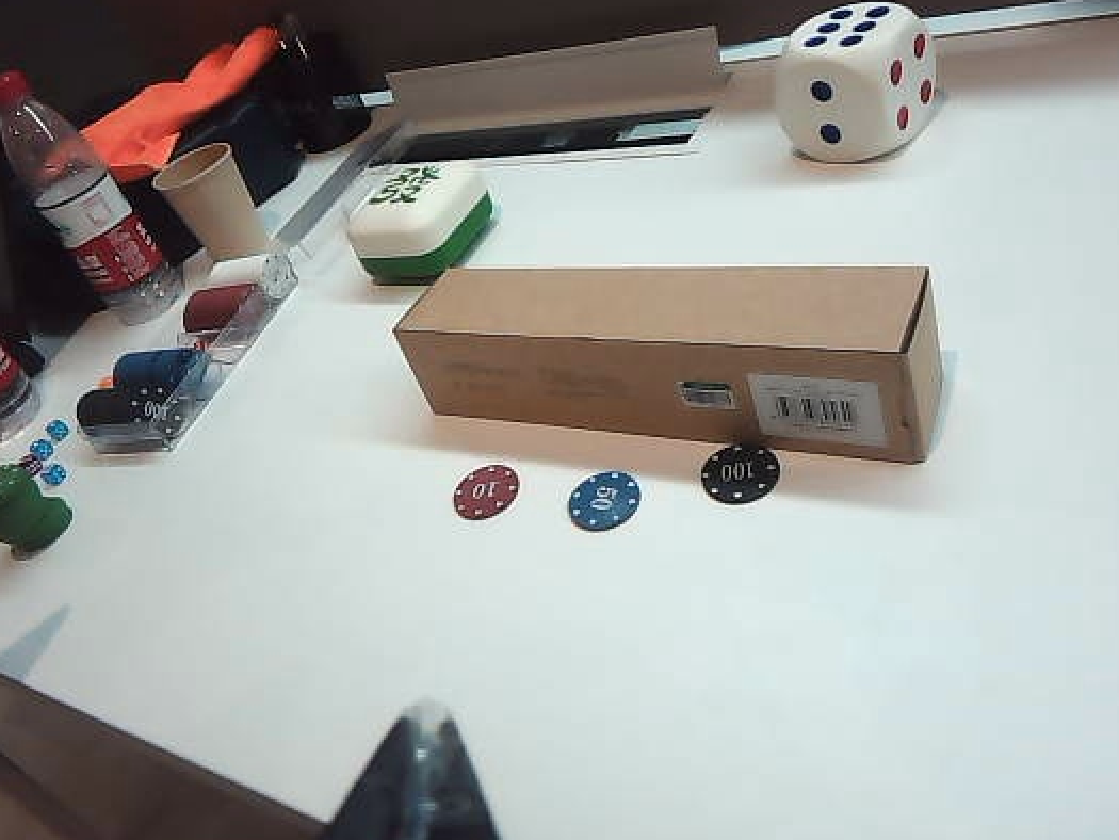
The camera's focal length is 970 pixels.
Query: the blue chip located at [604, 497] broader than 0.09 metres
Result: No
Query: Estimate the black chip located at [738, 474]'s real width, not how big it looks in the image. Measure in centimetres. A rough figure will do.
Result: 4 centimetres
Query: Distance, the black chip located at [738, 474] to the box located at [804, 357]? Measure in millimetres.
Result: 74 millimetres
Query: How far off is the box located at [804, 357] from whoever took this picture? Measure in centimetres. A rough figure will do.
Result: 44 centimetres
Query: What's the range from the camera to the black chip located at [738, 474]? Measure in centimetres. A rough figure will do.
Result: 48 centimetres
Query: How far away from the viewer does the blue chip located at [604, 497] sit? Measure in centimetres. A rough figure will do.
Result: 50 centimetres
